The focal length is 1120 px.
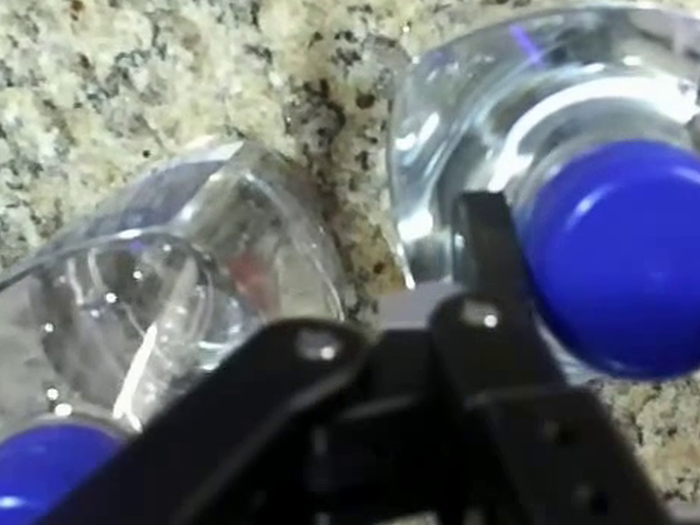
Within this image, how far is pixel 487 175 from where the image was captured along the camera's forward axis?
17.2cm

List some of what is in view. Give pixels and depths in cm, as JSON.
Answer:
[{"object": "blue cap", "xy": [649, 262], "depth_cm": 13.9}]

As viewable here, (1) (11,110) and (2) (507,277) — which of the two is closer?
(2) (507,277)

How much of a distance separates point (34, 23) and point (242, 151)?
6.8 centimetres

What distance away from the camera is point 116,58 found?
311 millimetres

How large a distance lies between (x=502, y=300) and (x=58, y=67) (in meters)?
0.214

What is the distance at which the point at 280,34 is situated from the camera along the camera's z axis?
308 mm

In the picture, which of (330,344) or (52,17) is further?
(52,17)

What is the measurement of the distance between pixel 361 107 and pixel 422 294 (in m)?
0.169

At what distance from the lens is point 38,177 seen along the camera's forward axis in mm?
320

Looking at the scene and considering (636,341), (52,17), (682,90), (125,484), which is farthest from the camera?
(52,17)

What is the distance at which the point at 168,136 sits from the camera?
0.315m

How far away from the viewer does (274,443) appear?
4.19 inches

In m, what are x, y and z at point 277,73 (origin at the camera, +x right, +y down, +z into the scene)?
(-0.020, -0.053, 0.310)

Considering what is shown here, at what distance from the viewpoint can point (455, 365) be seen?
11.7cm

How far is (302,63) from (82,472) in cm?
17.6

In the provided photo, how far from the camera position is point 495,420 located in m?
0.100

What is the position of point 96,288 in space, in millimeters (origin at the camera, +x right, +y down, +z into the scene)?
(-43, 4, 197)
